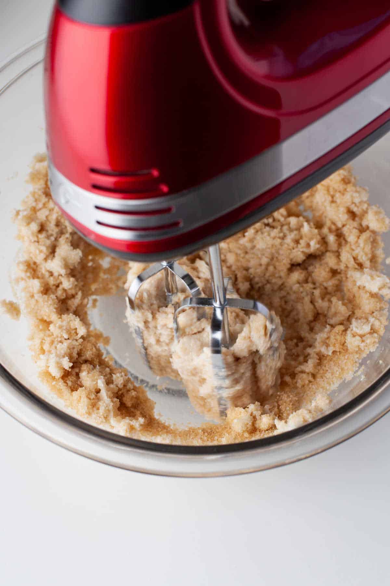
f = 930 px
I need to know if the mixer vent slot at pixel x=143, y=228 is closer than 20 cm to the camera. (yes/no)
no
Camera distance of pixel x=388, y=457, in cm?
62 cm
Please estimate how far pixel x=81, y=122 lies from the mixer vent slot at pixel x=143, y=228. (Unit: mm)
55 mm
